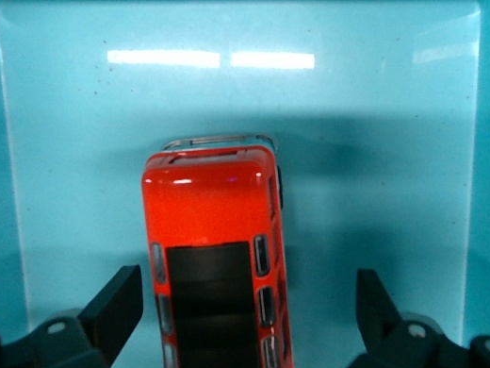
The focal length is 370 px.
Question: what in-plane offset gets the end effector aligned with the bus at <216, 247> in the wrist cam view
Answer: Left by 9 millimeters; up by 31 millimeters.

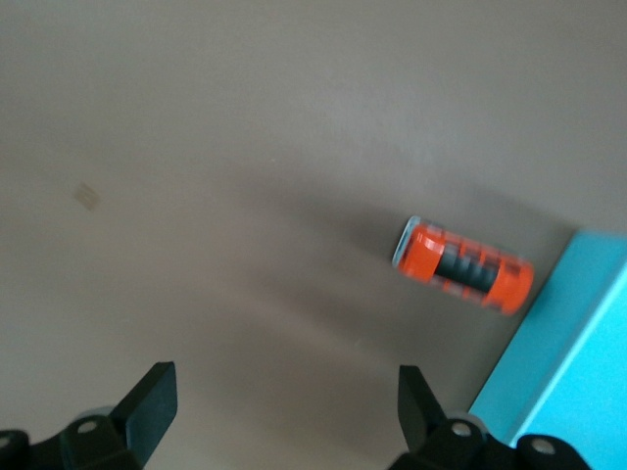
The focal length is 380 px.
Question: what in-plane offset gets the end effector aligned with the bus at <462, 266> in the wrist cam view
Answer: Right by 140 millimeters; up by 14 millimeters.

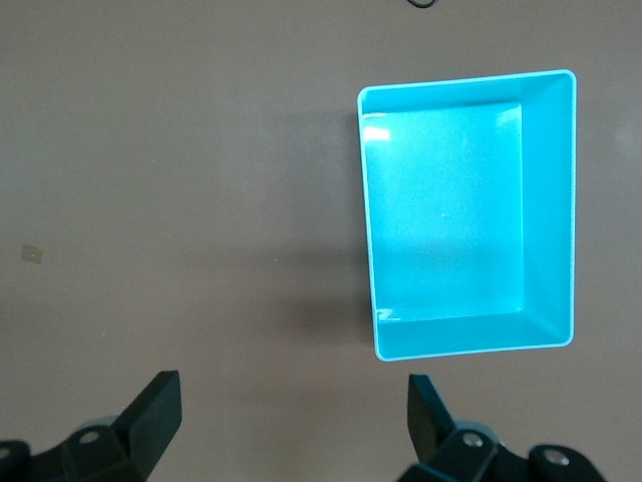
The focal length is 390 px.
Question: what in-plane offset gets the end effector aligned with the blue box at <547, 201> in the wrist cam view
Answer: Right by 296 millimeters; up by 74 millimeters.

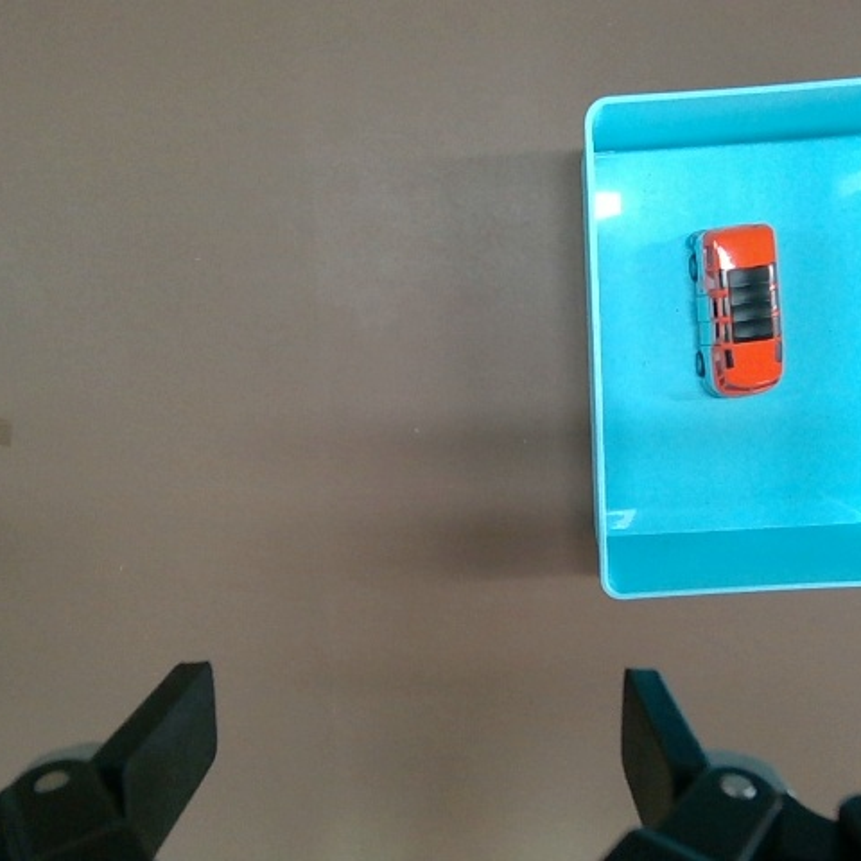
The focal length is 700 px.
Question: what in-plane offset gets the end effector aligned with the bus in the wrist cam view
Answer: Right by 199 millimeters; up by 107 millimeters.

